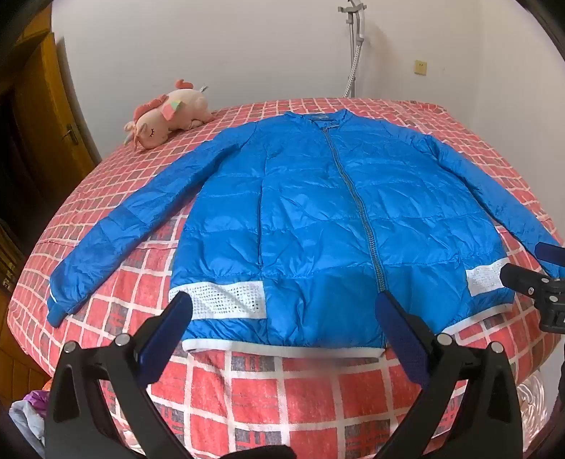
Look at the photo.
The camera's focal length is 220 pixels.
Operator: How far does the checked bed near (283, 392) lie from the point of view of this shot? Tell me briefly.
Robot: Maybe 15.2 centimeters.
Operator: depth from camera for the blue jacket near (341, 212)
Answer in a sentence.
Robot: That's 25.7 centimeters.
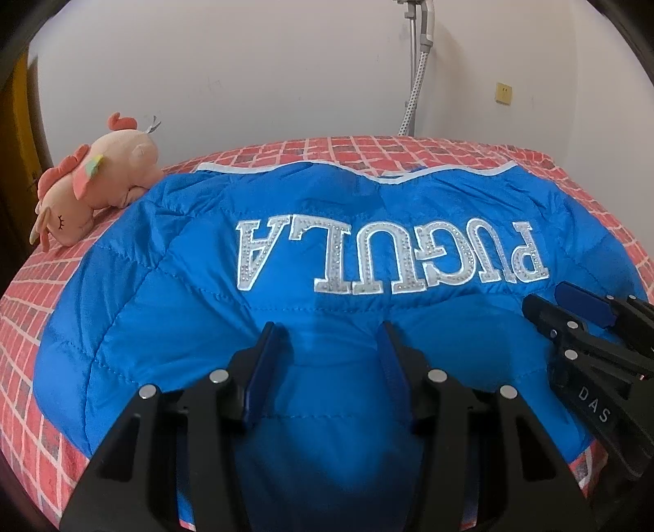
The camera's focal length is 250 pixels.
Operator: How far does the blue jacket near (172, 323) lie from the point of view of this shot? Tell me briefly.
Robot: Maybe 10.7 centimeters.
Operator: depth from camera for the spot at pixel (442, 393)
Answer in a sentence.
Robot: That's 6.5 centimeters.
